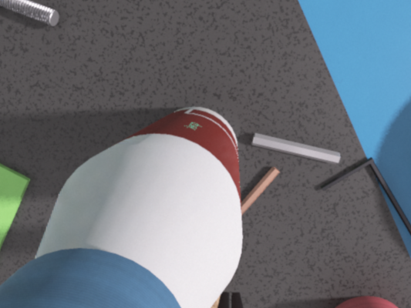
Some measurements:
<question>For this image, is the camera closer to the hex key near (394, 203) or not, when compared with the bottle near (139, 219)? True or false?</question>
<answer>false</answer>
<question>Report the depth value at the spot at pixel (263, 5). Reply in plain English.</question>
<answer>Close to 16.2 cm.</answer>
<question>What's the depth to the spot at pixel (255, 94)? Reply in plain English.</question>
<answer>Somewhere near 17.3 cm.</answer>
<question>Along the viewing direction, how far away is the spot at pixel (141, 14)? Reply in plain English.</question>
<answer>It's about 16.8 cm away.</answer>
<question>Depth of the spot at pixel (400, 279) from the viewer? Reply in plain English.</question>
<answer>18.9 cm or so.</answer>
